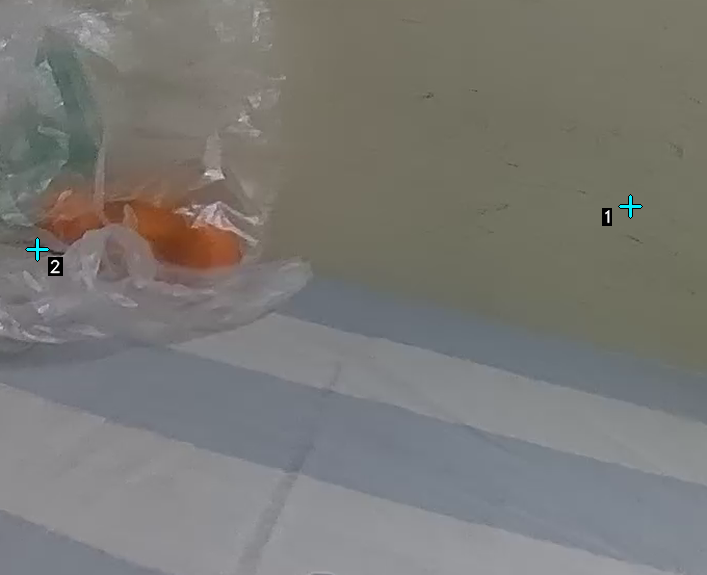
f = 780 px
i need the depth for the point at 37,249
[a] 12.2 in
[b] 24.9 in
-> a
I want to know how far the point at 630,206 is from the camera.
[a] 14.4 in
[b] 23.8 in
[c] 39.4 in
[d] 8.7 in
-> a
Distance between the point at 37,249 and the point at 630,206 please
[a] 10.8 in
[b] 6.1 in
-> a
